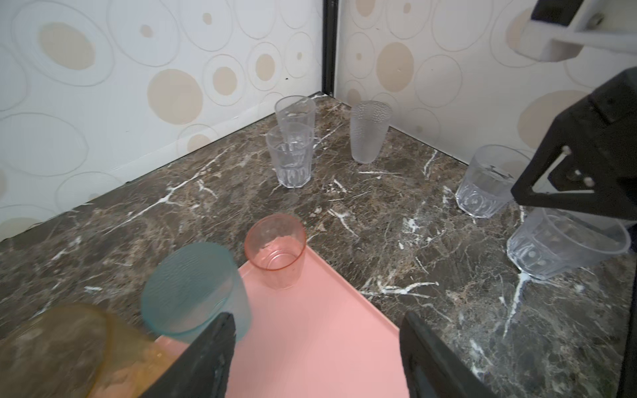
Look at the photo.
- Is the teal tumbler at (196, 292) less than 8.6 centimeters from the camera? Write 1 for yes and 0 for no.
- 0
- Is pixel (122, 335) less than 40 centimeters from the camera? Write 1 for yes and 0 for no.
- 1
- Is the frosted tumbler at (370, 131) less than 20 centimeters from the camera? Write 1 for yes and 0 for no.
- 0
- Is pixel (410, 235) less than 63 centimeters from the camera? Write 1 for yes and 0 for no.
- 1
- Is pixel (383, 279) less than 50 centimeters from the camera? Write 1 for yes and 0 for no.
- 1
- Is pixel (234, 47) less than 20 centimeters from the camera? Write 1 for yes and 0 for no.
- 0
